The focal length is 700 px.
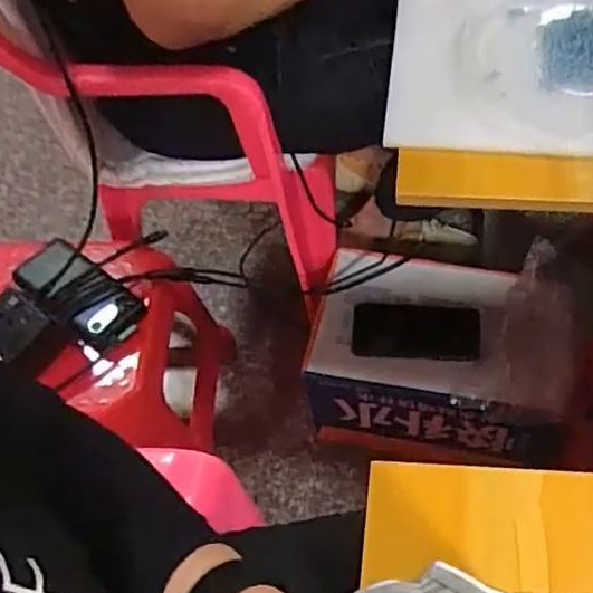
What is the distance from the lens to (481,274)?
933mm

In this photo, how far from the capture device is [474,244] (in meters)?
1.16

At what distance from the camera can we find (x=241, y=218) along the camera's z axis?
4.251ft

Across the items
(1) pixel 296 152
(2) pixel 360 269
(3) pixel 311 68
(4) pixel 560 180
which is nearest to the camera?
(4) pixel 560 180

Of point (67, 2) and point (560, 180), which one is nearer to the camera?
point (560, 180)

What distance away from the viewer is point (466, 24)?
72.1 cm

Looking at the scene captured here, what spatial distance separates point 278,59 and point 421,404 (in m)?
0.43

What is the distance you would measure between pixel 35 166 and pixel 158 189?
0.61 metres

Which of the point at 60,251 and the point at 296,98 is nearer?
the point at 296,98

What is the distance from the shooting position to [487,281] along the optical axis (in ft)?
3.03

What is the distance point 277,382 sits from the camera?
110.7cm

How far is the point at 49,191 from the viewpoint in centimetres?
138.8

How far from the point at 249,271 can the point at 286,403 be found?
0.932ft

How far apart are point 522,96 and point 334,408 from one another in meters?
0.47

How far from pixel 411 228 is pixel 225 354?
35.9 centimetres

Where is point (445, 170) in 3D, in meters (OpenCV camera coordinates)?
(0.147, -0.124, 0.679)

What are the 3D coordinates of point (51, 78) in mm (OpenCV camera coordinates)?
(-235, -214, 755)

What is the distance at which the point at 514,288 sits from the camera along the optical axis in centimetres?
90.9

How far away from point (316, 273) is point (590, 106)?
1.443ft

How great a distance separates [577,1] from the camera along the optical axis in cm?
72.3

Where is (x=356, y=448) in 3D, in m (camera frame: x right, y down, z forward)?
(0.090, 0.223, 1.013)

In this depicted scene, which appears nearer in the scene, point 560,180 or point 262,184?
point 560,180

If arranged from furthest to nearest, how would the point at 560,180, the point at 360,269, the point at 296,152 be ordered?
the point at 360,269 > the point at 296,152 > the point at 560,180
